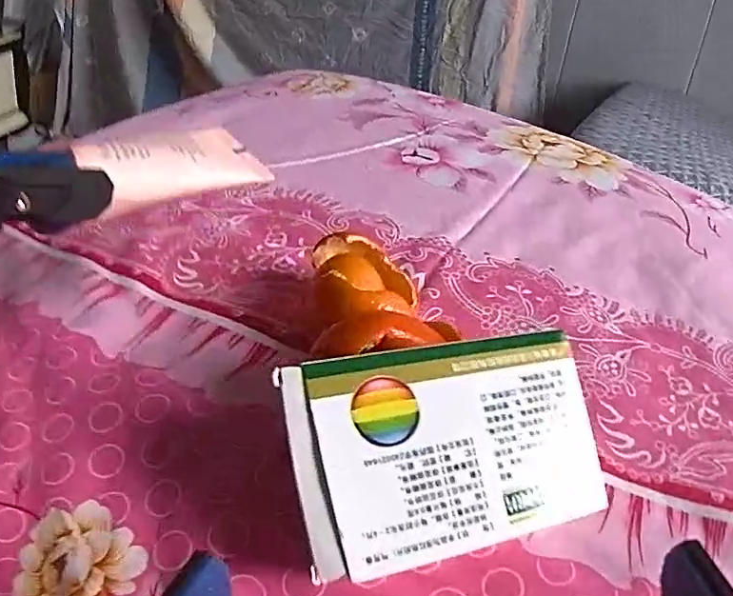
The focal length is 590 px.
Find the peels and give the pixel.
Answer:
[374, 301]

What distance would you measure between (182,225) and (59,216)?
164 millimetres

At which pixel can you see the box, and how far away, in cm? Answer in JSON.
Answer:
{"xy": [446, 452], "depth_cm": 17.1}

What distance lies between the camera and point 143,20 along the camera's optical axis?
65.94 inches

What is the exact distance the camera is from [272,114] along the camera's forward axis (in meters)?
0.52

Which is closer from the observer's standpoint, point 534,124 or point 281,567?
point 281,567

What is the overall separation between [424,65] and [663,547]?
54.33 inches

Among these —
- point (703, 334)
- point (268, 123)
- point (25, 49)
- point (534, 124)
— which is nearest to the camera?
point (703, 334)

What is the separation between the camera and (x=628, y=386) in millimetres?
256

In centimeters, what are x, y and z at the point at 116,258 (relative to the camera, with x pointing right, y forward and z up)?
(-14.3, 31.4, 2.7)

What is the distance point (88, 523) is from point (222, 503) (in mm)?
50

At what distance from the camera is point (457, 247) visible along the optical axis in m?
0.34

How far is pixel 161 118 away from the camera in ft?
1.68

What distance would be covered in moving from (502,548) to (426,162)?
32.8cm

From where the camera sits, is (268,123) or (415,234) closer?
(415,234)

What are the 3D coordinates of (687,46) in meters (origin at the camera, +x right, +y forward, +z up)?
(0.935, 1.485, 0.819)

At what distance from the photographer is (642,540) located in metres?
0.18

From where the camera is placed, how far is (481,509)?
0.17 m

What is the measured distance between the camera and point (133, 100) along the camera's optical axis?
180.2cm
